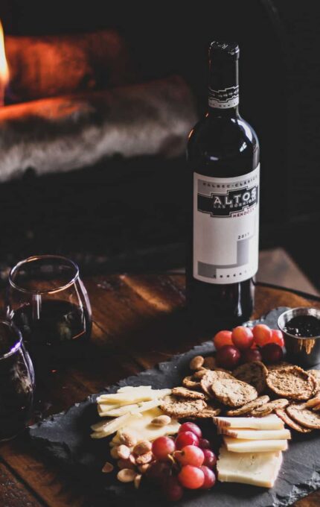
### How far apart are the dark glass wine bottle at column 222, row 200 and the spot at pixel column 221, row 243 in real space, point to point?
(A) 0.05 m
(B) 0.45 m
(C) 0.21 m
(D) 0.10 m
(A) 0.05 m

### i need the depth for the spot at pixel column 221, row 243
(A) 0.74 m
(B) 1.31 m
(B) 1.31 m

### Along the viewing direction, how far away is the stemless wine glass at column 50, row 307?
(A) 1.26 m
(B) 3.79 m
(C) 2.18 m
(D) 6.56 m
(A) 1.26 m

